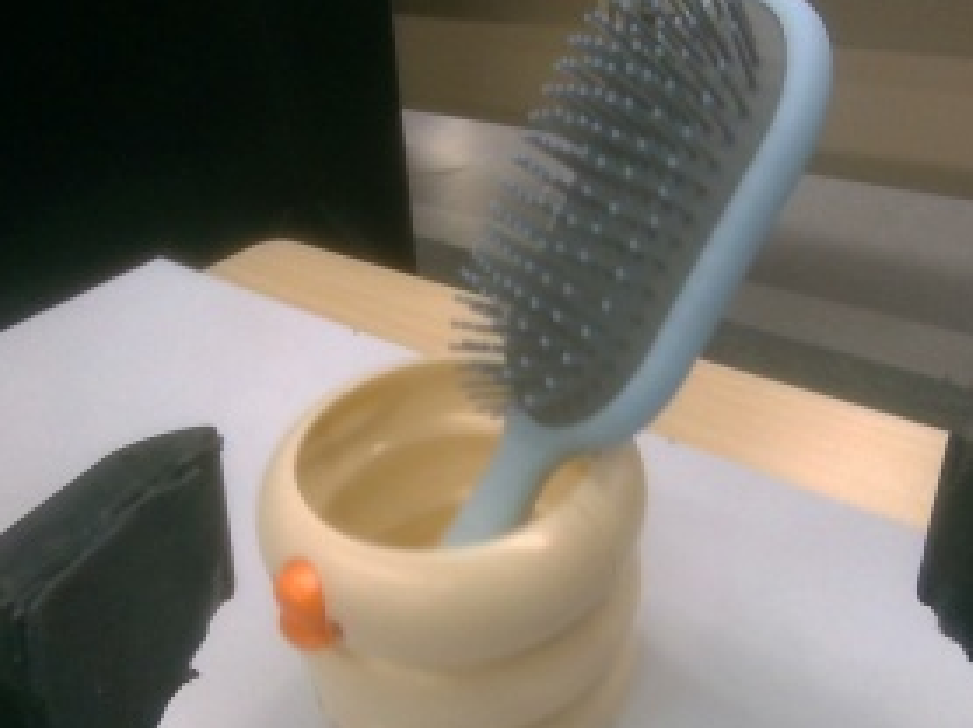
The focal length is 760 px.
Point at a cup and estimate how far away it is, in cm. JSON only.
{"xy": [460, 624], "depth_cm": 17.2}
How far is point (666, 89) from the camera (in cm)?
14.6
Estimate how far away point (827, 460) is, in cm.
35.9
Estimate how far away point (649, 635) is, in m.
0.266
